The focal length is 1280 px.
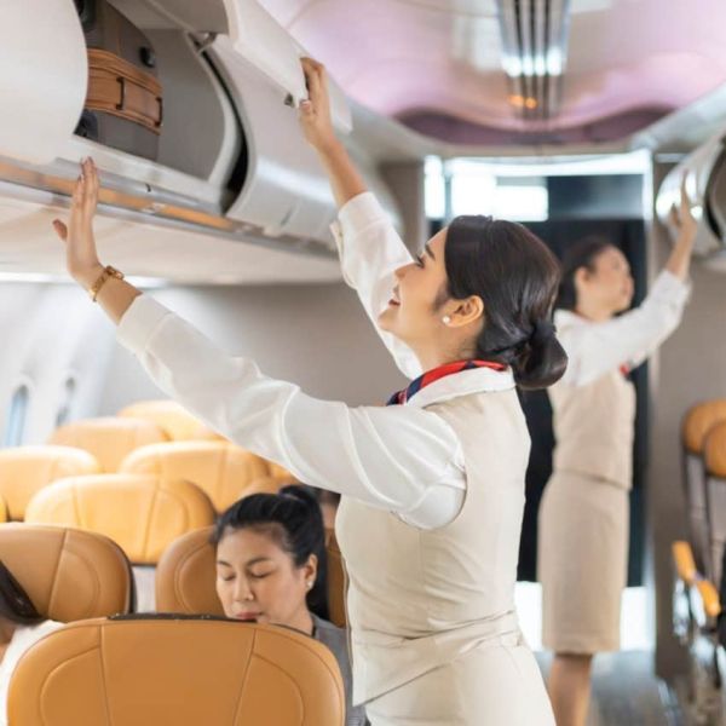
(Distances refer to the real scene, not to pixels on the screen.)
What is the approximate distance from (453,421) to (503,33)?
3.74 metres

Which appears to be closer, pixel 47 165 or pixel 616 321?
pixel 47 165

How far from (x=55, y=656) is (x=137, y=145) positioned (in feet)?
4.27

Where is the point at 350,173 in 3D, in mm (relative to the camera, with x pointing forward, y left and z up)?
(3131, 31, 464)

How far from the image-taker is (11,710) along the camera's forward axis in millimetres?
2422

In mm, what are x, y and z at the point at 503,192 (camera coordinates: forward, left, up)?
(8859, -976, 1178)

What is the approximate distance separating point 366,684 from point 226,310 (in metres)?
5.82

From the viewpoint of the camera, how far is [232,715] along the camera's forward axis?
8.00 ft

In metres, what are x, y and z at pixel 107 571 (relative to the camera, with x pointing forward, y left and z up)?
(3.26, 0.65, -0.53)

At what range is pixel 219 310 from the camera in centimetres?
810

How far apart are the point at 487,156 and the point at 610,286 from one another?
276 centimetres

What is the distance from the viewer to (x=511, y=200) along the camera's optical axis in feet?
29.3

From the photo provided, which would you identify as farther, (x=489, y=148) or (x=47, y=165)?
(x=489, y=148)

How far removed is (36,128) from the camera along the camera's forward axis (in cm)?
220

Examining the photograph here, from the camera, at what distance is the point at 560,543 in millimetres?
5812

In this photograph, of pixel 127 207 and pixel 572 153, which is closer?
pixel 127 207

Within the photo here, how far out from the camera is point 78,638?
2439 mm

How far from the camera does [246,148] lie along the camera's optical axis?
3.99 metres

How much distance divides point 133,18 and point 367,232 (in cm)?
93

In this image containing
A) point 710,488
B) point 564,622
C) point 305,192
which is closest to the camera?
point 305,192

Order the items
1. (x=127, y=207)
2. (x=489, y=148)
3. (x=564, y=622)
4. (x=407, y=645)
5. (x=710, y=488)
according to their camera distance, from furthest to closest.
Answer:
(x=489, y=148) > (x=710, y=488) > (x=564, y=622) > (x=127, y=207) > (x=407, y=645)

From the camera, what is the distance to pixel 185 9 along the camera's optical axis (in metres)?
3.28

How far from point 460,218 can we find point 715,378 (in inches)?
223
